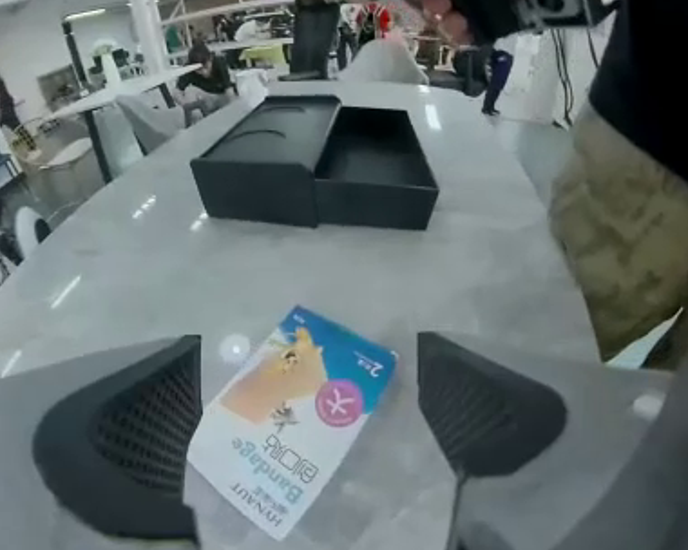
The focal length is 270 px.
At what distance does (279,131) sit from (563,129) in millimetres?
3600

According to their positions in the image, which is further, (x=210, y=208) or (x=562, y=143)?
(x=562, y=143)

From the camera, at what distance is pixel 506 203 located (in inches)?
13.33

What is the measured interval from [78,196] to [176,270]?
99.82 inches

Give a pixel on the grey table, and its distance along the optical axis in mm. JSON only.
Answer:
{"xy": [281, 274], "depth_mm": 269}

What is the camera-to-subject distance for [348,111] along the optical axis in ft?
1.34

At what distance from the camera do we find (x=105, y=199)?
0.34 m

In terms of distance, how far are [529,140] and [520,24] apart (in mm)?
2957

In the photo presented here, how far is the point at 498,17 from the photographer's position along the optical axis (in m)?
0.09

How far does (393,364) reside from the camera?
20.0 cm

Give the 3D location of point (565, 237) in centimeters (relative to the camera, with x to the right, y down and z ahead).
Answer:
(26.4, -3.0, 28.2)

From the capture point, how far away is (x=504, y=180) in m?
0.37

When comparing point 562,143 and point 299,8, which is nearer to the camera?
point 299,8

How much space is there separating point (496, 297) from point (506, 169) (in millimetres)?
264

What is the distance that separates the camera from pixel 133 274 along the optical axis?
0.26 metres

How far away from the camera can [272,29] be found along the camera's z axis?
7.009 feet

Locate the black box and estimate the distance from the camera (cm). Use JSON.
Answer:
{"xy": [315, 165], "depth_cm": 27.0}

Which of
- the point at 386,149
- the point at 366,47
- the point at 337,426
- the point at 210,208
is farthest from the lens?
the point at 366,47

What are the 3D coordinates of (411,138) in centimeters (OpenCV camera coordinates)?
(10.6, -19.9, 36.9)
